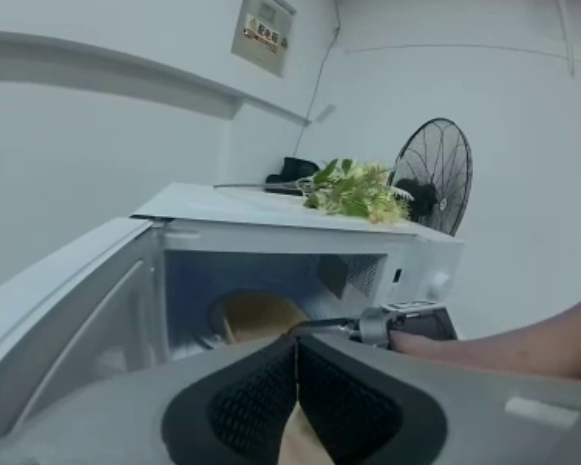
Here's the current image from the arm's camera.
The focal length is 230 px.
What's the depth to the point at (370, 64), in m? About 1.501 m.
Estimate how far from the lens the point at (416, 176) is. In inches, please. Depth: 43.5 in.
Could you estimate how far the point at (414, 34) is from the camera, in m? About 1.251 m from the camera.
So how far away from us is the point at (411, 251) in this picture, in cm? Maybe 32.4 cm.
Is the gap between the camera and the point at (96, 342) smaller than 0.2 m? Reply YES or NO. YES.
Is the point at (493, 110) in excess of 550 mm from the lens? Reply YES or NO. YES.
